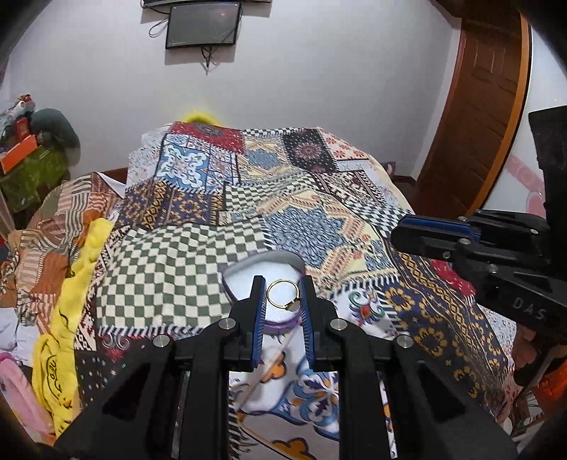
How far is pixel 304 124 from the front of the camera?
4.513 ft

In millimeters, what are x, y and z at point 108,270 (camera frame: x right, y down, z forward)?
(-256, 62, 237)

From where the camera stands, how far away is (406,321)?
203mm

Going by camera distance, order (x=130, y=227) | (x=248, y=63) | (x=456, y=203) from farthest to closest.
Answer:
(x=456, y=203)
(x=248, y=63)
(x=130, y=227)

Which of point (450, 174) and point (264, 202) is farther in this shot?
point (450, 174)

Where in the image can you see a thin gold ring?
(284, 294)

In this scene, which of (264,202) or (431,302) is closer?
(431,302)

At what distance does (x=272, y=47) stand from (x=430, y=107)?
152.3cm

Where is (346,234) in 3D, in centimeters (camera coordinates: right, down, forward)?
(9.3, 1.0, 32.0)

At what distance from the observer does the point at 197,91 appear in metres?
1.025

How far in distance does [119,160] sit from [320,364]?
1.594 meters

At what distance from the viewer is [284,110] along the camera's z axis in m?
1.273

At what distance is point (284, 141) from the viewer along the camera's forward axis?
731mm

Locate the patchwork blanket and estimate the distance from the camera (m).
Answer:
(184, 262), 0.273 m

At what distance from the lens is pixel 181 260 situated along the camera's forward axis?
0.900ft

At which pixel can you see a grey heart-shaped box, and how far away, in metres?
(267, 263), 0.272 metres

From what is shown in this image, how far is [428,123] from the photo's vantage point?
1586 millimetres

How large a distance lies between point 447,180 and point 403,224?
2010mm

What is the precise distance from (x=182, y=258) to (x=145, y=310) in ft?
0.299

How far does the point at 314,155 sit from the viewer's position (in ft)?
2.249
